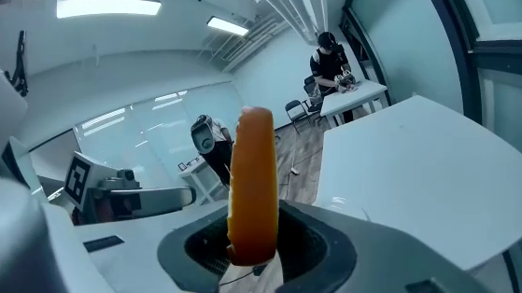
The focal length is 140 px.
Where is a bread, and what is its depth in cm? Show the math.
Position in the image: (253, 182)
Edge pixels: (229, 186), (278, 187)
Size in the image = √((278 − 229)² + (187 − 186)²) = 49 px
Actual size ≈ 2.5 cm
Distance = focal length × actual size ÷ size in the image = 140 × 2.5 ÷ 49 = 7.1 cm
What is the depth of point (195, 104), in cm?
328.8
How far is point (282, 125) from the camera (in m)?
4.34
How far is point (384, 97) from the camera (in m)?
0.89
